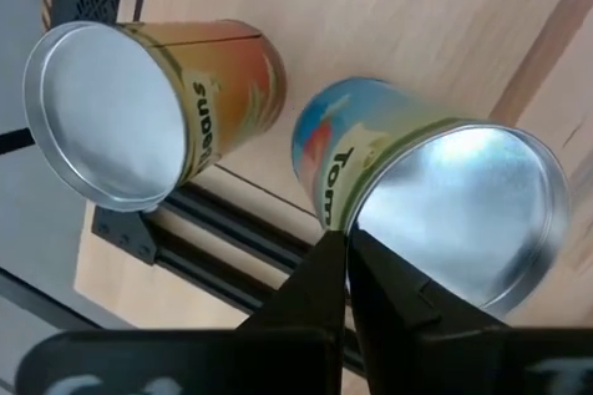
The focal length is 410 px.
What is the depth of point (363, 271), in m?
0.085
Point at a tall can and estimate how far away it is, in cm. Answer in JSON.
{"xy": [152, 94], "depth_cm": 13.2}
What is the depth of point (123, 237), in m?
0.322
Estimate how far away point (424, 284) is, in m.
0.072
